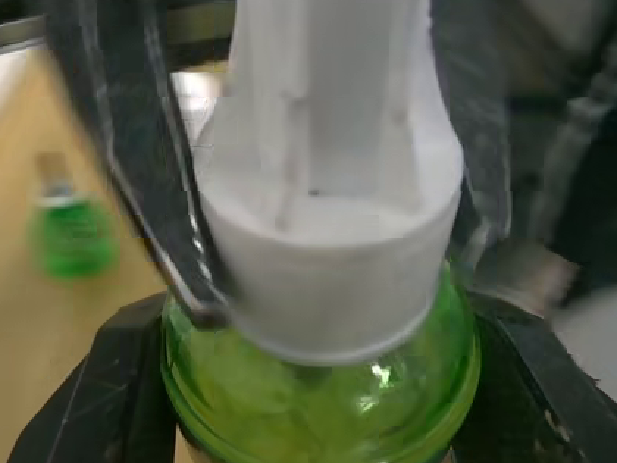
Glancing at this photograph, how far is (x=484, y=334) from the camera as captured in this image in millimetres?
76

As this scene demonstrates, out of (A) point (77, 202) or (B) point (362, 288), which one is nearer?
(B) point (362, 288)

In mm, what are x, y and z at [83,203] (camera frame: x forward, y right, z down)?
(343, -137, -17)

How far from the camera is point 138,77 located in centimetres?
6.5

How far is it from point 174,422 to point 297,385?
0.073 ft

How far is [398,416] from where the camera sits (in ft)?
0.22

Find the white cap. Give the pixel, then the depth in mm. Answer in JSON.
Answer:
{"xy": [323, 225], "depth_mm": 52}

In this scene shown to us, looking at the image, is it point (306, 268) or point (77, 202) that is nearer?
point (306, 268)

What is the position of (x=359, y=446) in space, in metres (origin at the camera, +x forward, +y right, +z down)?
(0.065, 0.006, 0.024)

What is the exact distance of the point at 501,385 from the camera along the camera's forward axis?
0.07 meters

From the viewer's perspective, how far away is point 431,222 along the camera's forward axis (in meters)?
0.05

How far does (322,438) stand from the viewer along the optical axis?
0.210ft

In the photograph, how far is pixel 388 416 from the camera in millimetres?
65

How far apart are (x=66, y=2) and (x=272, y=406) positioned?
2.11 inches

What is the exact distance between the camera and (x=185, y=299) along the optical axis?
61 millimetres

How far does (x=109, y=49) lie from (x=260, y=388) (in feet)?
0.14

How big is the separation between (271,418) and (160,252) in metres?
0.02
